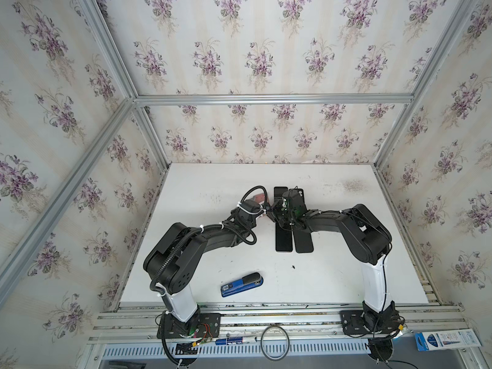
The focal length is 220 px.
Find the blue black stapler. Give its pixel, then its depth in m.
(254, 279), 0.791 m
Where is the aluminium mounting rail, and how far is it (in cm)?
(301, 321), 75.8 cm
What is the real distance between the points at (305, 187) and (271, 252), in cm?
39.5
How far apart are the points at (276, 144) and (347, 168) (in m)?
0.425
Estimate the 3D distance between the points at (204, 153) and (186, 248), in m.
0.831
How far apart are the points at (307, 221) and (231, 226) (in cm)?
25.0
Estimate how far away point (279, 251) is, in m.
0.908
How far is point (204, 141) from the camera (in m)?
1.197
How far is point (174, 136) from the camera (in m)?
1.169
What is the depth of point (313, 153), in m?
1.250
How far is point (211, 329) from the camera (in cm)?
72.9
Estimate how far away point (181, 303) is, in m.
0.567
